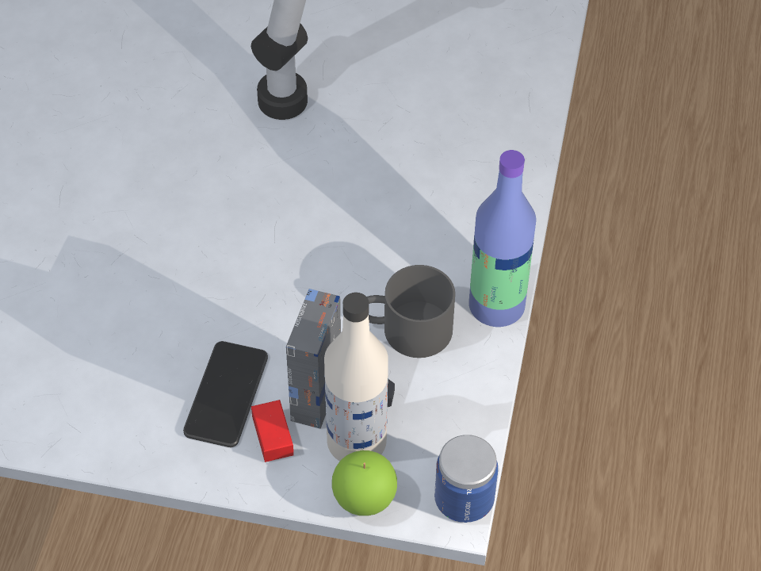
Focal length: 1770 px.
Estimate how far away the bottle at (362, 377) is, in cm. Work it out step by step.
Physical size ≈ 7.3 cm
Endpoints: (325, 377), (387, 377)
Size in the image = 387 - 325 = 62 px
Distance = focal length * physical size / size in the image = 1770 * 7.3 / 62 = 208.4 cm
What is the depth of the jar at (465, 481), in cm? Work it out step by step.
Physical size ≈ 11.2 cm
Endpoints: (462, 522), (470, 435)
Size in the image = sqrt((470 - 462)^2 + (522 - 435)^2) = 87 px
Distance = focal length * physical size / size in the image = 1770 * 11.2 / 87 = 227.9 cm
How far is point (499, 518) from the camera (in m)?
3.148
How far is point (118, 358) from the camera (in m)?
2.317
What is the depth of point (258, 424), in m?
2.226
